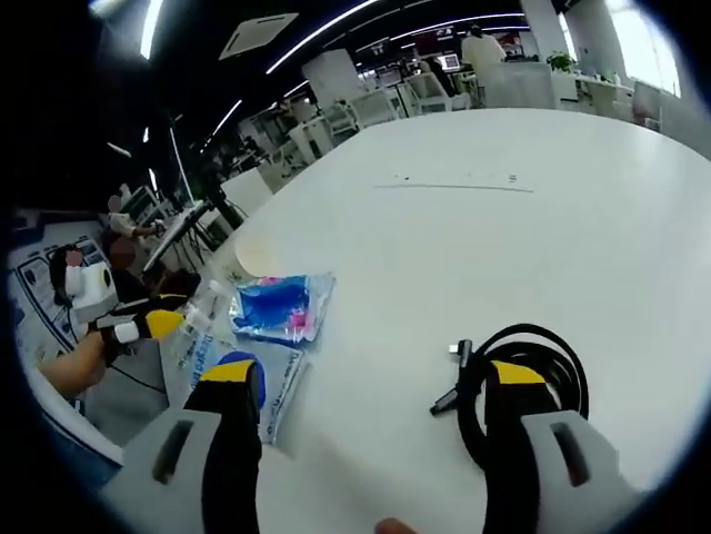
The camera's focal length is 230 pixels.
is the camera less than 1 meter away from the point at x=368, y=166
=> yes
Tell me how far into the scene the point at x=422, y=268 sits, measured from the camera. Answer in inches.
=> Maybe 9.9 inches.
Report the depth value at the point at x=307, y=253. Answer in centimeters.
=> I'd say 37.0 centimeters.
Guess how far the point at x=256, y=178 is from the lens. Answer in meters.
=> Approximately 1.918 meters.
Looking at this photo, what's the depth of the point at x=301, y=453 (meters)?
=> Depth: 0.148 meters.
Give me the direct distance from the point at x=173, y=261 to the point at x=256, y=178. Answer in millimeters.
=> About 1058 millimeters apart.
